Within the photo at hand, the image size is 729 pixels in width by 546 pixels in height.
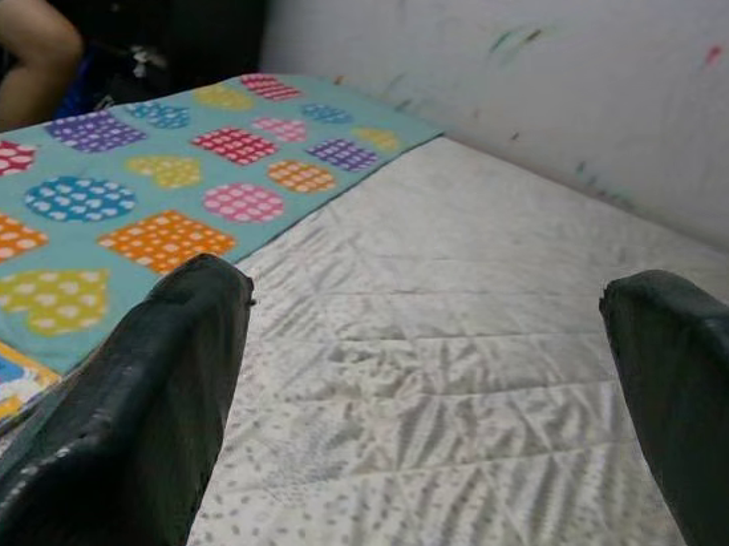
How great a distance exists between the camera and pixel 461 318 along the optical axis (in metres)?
0.75

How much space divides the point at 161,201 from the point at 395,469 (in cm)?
53.6

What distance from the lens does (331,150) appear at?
1127 millimetres

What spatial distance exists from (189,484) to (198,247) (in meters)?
0.70

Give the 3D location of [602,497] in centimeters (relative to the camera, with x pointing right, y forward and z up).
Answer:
(24.2, 55.1, -22.8)

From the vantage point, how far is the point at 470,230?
99.4 centimetres

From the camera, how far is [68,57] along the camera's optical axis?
1154 mm

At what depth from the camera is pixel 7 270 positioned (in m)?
0.62

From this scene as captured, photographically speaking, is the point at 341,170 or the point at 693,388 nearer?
the point at 693,388

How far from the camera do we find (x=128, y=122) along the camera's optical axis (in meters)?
1.00

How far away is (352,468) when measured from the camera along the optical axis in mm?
510

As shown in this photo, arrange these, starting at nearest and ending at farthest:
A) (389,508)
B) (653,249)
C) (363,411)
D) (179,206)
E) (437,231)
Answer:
(389,508) < (363,411) < (179,206) < (437,231) < (653,249)

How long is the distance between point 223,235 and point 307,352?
9.97 inches

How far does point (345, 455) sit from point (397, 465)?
5.1 centimetres

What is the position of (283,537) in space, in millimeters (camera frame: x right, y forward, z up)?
(-64, 441, -210)

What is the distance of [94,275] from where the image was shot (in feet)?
2.13

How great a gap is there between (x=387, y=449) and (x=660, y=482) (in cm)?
47.2

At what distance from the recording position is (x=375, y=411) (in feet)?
1.89

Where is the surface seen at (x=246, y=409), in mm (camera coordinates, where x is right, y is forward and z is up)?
(-114, 539, -133)

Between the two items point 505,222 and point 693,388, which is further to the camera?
point 505,222

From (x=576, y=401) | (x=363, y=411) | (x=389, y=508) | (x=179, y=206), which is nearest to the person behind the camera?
(x=389, y=508)

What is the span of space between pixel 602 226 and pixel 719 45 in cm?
44.6

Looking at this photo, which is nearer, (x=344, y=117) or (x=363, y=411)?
(x=363, y=411)
